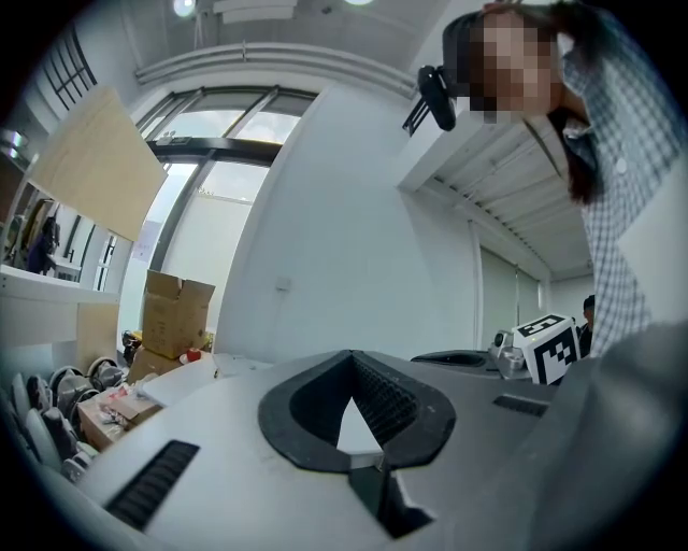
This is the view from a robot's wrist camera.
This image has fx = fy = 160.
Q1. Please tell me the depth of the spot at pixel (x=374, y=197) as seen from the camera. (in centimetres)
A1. 132.7 centimetres

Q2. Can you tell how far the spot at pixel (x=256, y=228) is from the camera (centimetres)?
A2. 101.4 centimetres

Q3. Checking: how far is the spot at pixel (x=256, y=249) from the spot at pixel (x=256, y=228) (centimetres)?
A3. 14.6 centimetres

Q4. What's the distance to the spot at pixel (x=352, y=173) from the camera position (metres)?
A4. 1.315 metres

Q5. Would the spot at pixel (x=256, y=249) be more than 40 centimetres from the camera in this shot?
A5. yes

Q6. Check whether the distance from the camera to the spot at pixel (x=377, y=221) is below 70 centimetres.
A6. no

